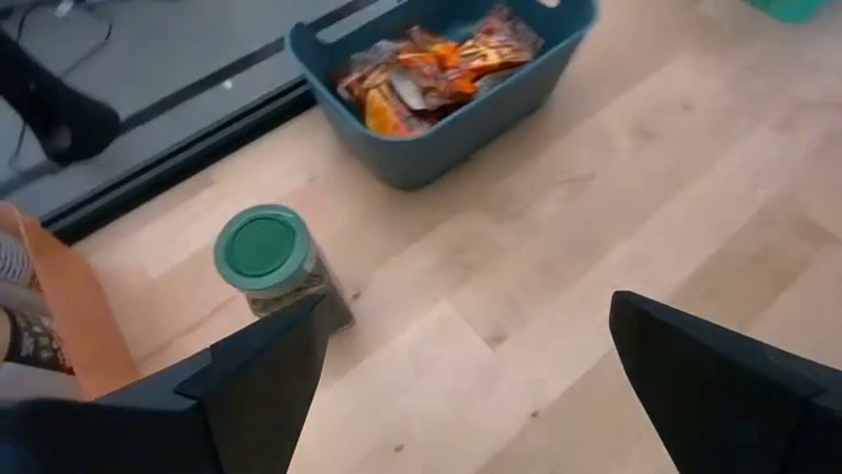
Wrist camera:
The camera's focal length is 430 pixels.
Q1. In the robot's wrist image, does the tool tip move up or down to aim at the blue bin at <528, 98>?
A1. Up.

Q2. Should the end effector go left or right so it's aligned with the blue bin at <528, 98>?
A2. Right.

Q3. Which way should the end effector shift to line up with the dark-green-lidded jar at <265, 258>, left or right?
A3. Left.

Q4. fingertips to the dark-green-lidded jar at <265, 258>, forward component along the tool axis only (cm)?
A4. 8.6 cm.

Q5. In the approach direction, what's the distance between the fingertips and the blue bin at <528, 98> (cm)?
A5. 24.9 cm.

